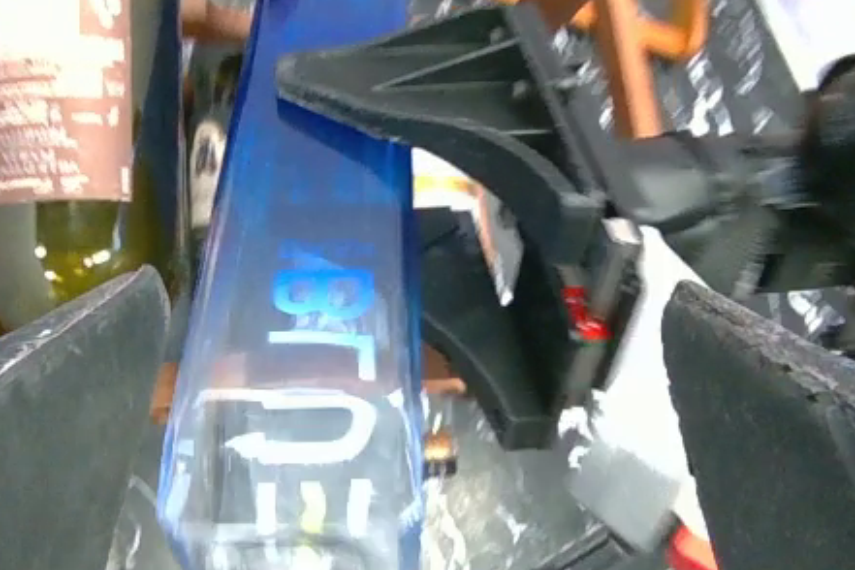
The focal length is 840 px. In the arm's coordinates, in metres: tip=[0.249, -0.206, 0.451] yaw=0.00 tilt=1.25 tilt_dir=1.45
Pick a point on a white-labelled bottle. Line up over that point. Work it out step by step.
White-labelled bottle: at (51, 39)
Spot straight below the gripper: (315, 341)
Error right in the image ≈ -0.078 m
Error up in the image ≈ 0.100 m
Image right, in the arm's axes = (cos(yaw), sin(yaw)) = (cos(0.00), sin(0.00)) = (1.000, 0.000)
Image up, in the arm's axes = (-sin(yaw), cos(yaw)) = (0.000, 1.000)
Move = error right × image right + error up × image up = -0.078 × (1.000, 0.000) + 0.100 × (0.000, 1.000) = (-0.078, 0.100) m
New position = tip + move = (0.249, -0.206) + (-0.078, 0.100) = (0.171, -0.106) m
Distance to move = √((-0.078)² + 0.100²) = 0.127 m
Lined up before moving (within 0.02 m)? 0.127 ≥ 0.02, so no
